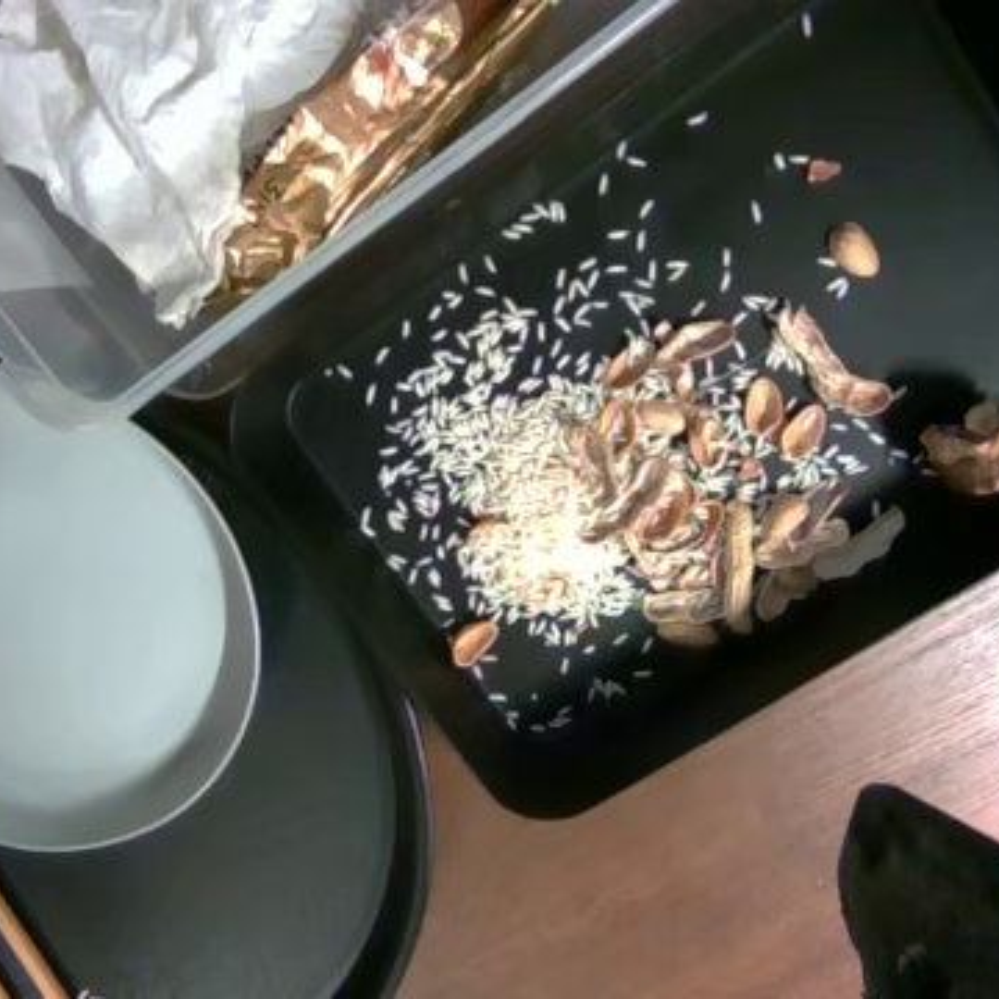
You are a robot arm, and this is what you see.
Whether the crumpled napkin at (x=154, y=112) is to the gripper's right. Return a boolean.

false

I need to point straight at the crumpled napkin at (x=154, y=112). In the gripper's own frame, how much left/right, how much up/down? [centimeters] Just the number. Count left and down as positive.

7.7, -6.4

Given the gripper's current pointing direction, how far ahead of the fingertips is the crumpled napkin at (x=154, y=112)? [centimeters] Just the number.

21.7

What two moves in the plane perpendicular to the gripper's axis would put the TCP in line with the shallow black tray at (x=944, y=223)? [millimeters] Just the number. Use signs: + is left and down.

-180, -30

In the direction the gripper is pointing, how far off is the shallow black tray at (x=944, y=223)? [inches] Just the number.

9.6

